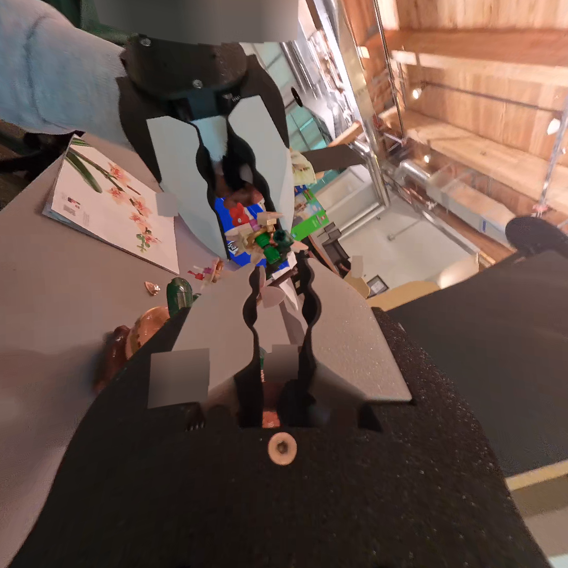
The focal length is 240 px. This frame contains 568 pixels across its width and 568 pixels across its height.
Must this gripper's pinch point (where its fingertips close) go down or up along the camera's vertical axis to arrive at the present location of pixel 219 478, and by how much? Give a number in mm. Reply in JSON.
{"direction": "down", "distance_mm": 48}

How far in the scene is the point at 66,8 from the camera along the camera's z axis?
0.554 meters

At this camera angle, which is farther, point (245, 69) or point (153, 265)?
point (153, 265)

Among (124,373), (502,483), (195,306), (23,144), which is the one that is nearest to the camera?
(502,483)

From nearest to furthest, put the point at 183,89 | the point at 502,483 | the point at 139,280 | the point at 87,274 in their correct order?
the point at 502,483
the point at 183,89
the point at 87,274
the point at 139,280

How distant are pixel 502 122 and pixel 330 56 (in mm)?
3328

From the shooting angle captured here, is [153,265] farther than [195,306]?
Yes

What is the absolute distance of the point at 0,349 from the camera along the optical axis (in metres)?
0.179

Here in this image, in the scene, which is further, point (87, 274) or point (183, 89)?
point (87, 274)

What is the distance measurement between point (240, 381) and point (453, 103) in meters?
5.099

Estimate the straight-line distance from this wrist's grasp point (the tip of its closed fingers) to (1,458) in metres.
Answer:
0.219

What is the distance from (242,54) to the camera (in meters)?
0.152

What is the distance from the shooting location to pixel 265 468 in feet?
0.153

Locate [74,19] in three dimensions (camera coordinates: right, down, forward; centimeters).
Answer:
(-49.6, -62.6, 56.4)

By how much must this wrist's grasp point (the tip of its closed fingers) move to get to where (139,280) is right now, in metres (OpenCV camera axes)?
(-0.197, 0.005, 0.185)

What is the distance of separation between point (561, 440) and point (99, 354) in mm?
569

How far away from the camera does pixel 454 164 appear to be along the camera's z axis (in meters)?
3.812

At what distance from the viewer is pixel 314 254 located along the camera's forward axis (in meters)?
2.782

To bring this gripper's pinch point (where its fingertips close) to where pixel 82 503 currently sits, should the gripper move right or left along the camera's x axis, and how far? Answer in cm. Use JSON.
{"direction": "left", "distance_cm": 3.7}

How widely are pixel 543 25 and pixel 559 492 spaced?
224.40 inches

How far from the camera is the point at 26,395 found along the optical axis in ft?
0.583

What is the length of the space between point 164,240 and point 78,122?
8.77 inches

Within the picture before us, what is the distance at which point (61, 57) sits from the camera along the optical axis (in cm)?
18.4

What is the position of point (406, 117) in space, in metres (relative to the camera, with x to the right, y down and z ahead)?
(2.317, -3.152, 4.515)

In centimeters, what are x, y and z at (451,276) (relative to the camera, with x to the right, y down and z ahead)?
(342.3, -15.4, 485.9)

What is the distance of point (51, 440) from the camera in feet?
0.577

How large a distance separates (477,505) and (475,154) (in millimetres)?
4577
